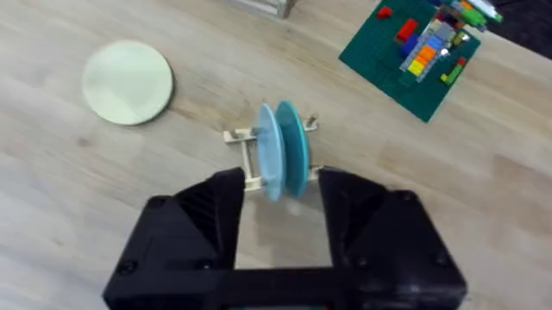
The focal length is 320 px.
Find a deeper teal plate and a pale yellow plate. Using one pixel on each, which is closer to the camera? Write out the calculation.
Deeper teal plate: at (288, 119), depth ~ 34.7 cm
Pale yellow plate: at (127, 78), depth ~ 42.5 cm
Comparison: 34.7 < 42.5
Closer to the camera: deeper teal plate
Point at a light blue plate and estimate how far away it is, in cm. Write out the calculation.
Pixel: (277, 170)
Edges: (267, 104), (275, 200)
Apparent span = sqrt((275 - 267)**2 + (200 - 104)**2) = 96 px
Physical span ~ 10.8 cm
Distance = focal length * physical span / apparent span = 320 * 10.8 / 96 = 36.0 cm
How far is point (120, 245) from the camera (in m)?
0.405
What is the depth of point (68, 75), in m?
0.422
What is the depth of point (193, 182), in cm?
42.1
